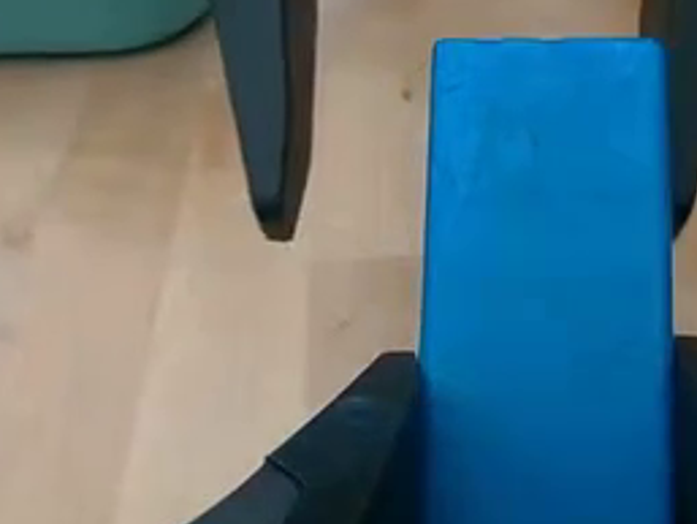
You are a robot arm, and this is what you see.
### in the picture how much farther away the point at (405, 23) is than the point at (315, 365)
Use millimetres.
134 millimetres

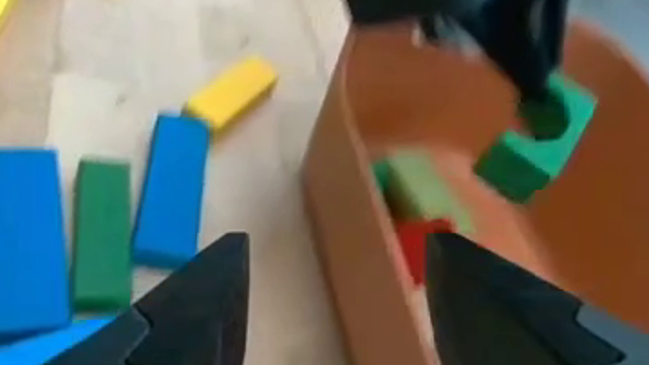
### in the picture how much farther away the point at (279, 93) is than the point at (275, 253)
Use millimetres.
84 millimetres

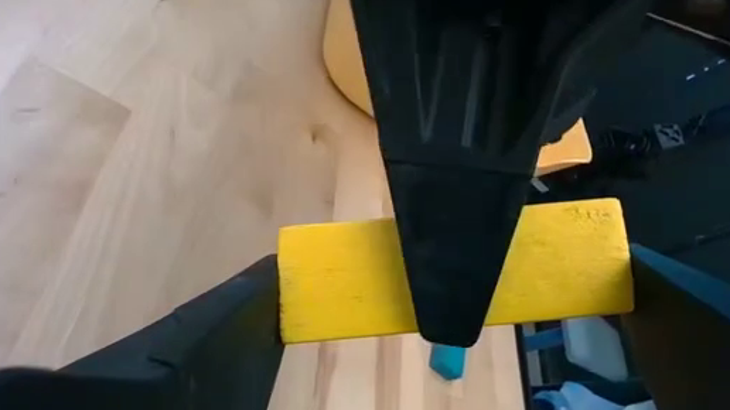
### in the picture how much farther away the point at (47, 9) is than the point at (518, 139)
Use millimetres.
159 millimetres

